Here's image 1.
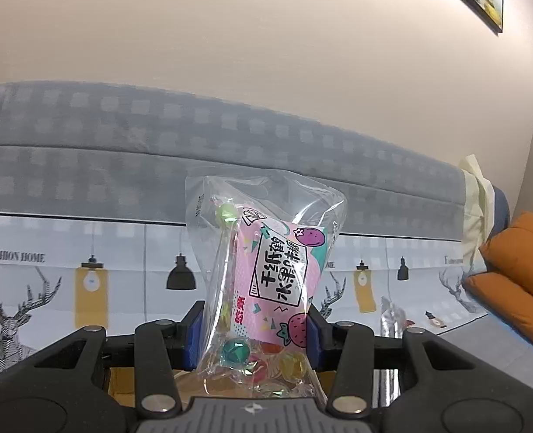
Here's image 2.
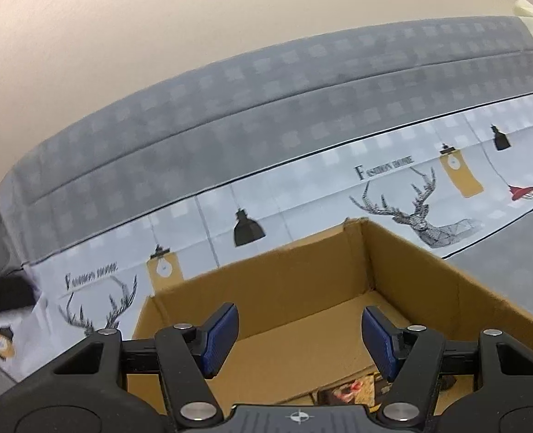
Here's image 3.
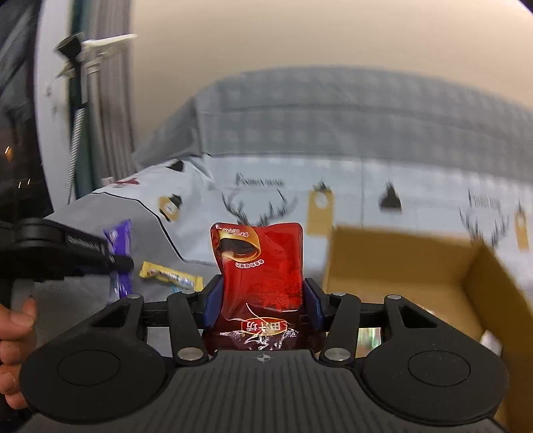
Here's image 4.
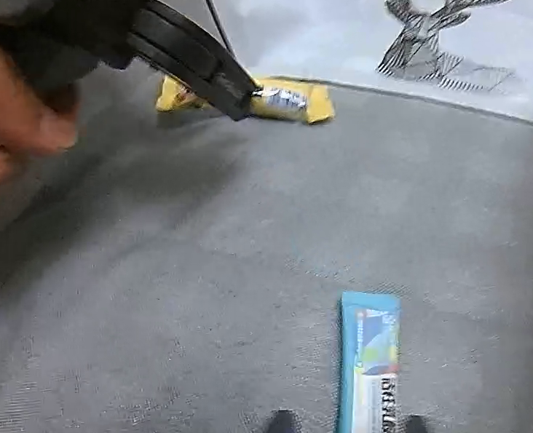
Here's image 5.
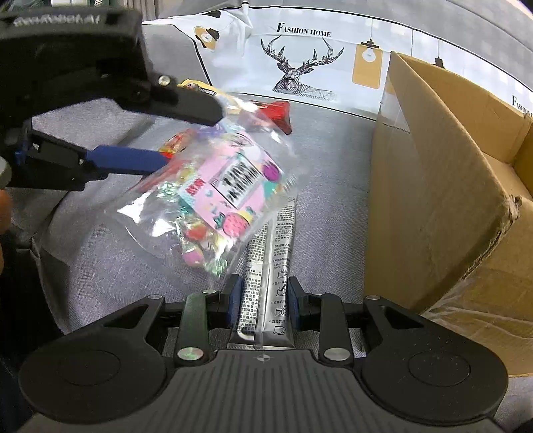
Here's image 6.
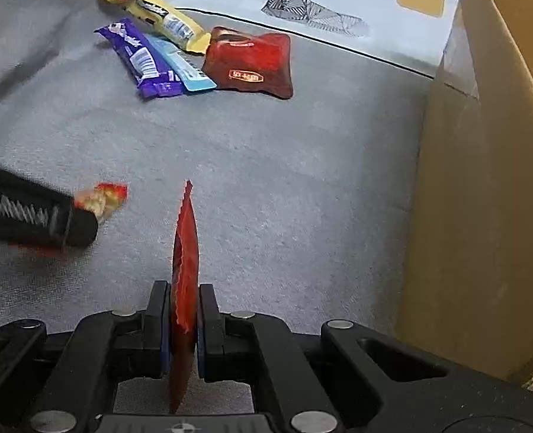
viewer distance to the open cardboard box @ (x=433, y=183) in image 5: 9.1 cm
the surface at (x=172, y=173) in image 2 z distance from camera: 64.0 cm
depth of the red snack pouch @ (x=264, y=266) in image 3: 15.0 cm
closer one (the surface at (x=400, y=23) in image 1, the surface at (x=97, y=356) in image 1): The surface at (x=97, y=356) in image 1
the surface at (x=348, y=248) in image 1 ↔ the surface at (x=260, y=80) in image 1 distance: 47.1 cm
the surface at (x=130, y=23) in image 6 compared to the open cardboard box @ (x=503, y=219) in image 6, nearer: The open cardboard box @ (x=503, y=219) in image 6
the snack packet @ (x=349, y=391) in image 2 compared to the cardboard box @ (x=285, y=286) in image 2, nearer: The snack packet
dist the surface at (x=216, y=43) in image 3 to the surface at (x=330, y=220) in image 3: 72.9 cm
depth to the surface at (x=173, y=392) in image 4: 20.2 cm
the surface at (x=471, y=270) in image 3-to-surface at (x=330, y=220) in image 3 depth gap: 23.6 cm
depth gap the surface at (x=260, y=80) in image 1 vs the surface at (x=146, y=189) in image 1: 20.3 cm
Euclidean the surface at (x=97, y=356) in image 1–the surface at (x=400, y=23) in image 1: 118.4 cm
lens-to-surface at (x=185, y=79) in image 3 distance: 79.5 cm
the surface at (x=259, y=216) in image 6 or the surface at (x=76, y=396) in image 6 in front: The surface at (x=76, y=396) in image 6
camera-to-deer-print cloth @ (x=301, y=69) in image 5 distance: 46.0 cm
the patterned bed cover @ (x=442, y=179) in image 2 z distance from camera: 62.4 cm
